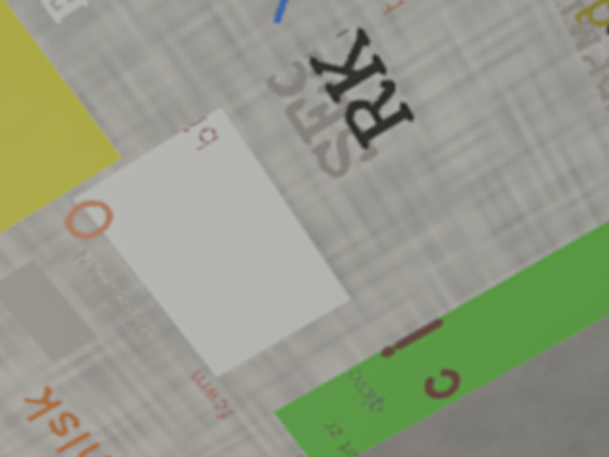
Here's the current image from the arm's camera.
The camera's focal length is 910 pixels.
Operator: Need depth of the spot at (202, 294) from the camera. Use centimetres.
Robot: 24.9 cm
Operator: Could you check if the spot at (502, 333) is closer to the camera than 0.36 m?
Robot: yes
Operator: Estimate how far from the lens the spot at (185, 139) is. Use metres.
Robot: 0.231 m
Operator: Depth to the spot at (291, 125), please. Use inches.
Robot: 9.1 in
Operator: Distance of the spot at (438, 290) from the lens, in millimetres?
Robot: 255 mm
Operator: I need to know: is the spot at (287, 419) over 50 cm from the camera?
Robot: no
